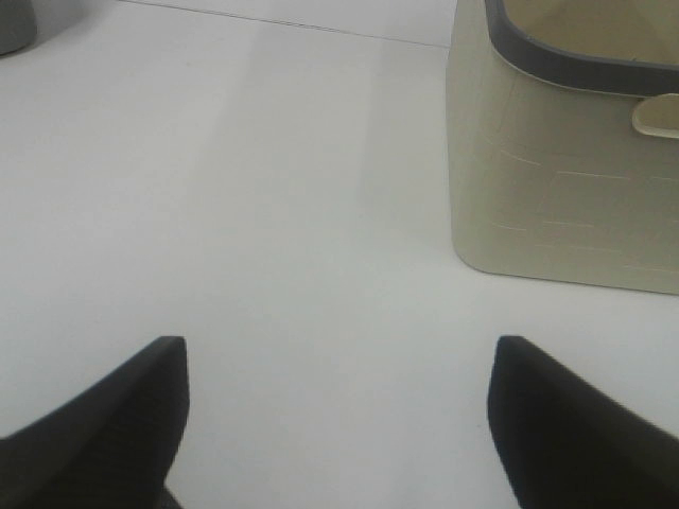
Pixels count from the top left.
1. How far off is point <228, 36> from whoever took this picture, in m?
0.663
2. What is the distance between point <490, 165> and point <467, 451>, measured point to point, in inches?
7.4
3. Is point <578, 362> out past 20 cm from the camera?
yep
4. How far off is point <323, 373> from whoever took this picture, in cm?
38.2
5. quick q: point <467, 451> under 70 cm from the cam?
yep
